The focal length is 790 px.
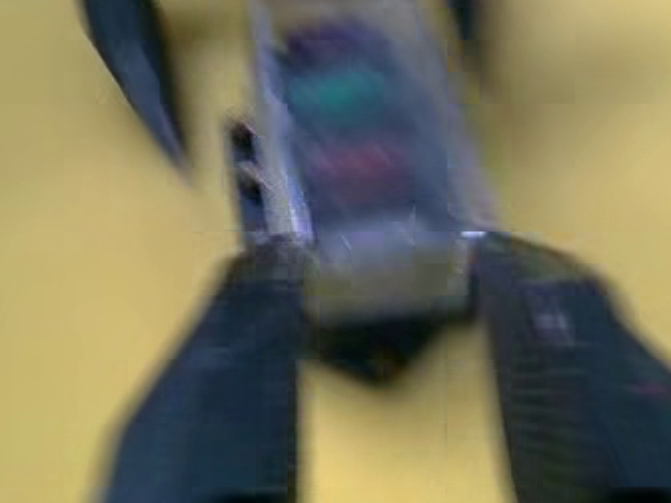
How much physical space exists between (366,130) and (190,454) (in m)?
0.091

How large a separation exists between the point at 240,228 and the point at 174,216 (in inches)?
0.80

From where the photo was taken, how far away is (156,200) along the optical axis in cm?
19.5

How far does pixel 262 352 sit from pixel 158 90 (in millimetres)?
130

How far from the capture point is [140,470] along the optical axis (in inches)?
2.49

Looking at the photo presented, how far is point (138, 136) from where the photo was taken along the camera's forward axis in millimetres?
204

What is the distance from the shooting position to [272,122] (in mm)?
148

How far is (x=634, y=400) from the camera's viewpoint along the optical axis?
0.222ft

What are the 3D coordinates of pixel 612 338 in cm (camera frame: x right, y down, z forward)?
(2.5, 0.8, 7.3)

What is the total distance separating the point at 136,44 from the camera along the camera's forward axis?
188mm

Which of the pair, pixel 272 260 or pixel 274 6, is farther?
pixel 274 6

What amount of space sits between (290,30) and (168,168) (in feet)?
0.186

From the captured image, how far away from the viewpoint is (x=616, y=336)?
2.90 inches

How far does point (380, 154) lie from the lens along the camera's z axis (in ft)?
0.461

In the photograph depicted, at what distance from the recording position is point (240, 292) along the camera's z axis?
0.271 feet

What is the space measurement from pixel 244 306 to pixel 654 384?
0.127ft

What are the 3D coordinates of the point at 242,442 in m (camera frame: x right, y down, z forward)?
(-0.008, 0.015, 0.065)

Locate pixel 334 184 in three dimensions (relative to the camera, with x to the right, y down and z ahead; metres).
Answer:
(0.000, -0.012, 0.137)

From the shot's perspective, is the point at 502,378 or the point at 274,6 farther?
the point at 274,6

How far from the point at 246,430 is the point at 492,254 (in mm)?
39
